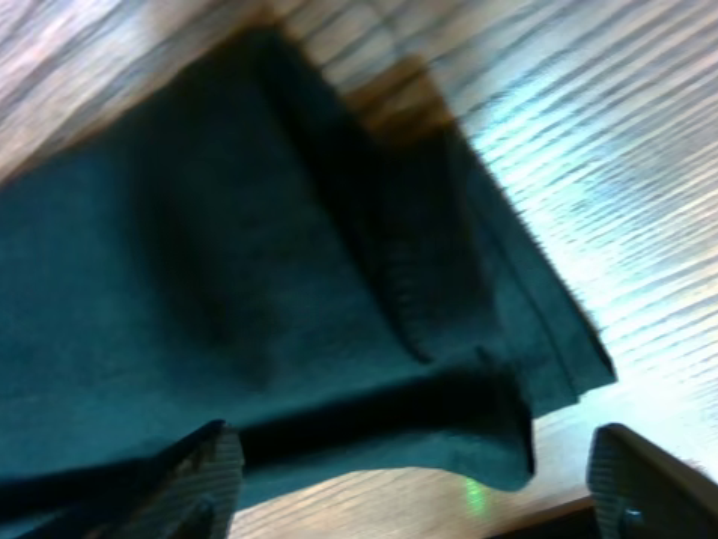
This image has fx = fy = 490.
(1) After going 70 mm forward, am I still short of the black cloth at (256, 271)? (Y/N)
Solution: N.
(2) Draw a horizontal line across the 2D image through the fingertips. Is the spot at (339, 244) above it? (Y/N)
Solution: Y.
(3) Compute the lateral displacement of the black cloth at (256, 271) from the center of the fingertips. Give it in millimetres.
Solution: About 42 mm to the left.
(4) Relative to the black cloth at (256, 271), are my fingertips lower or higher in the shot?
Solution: The fingertips are lower in the shot.
